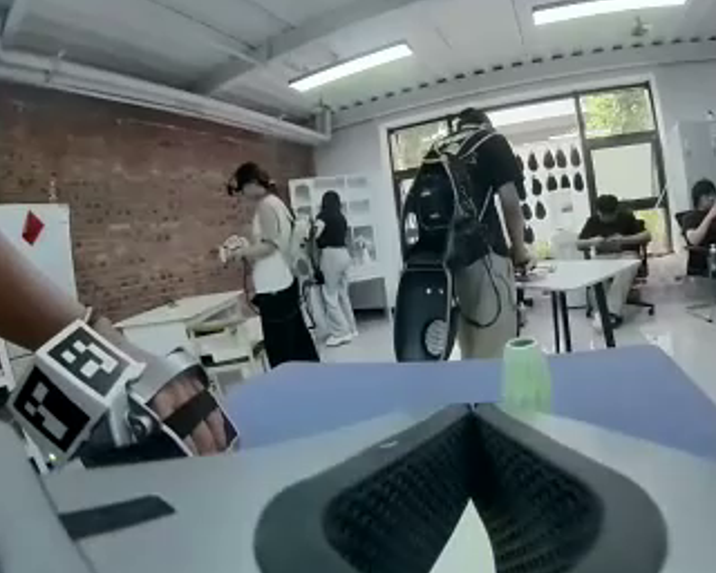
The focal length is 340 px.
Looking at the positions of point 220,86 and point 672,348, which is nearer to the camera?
point 672,348

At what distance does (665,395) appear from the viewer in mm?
363

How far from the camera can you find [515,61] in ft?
10.320

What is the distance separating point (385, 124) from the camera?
4.527 meters

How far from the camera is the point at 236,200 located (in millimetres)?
4057

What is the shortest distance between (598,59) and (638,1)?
5.668 feet

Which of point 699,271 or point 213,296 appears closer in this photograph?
point 699,271

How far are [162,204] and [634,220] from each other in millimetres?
4724

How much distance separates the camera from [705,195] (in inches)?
74.00

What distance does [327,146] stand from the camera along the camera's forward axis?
16.619ft

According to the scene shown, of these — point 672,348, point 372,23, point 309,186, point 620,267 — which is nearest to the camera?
point 620,267

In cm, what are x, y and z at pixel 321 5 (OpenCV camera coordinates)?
(-45.9, -223.7, 229.6)

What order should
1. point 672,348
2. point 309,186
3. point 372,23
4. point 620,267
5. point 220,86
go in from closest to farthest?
point 620,267, point 672,348, point 372,23, point 220,86, point 309,186

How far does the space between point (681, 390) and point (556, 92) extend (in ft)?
14.361

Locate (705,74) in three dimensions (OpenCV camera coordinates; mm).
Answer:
(3960, -2489, 2072)

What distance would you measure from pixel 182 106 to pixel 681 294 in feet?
18.251

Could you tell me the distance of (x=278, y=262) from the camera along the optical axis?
7.600ft

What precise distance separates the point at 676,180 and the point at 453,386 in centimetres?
404.2

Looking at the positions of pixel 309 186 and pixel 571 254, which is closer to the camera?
pixel 571 254

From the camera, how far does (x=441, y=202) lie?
4.146 feet

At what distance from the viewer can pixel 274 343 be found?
7.877ft

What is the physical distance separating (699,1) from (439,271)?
144.20 inches

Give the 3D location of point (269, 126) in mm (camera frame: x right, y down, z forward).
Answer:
(-1179, -1922, 4050)
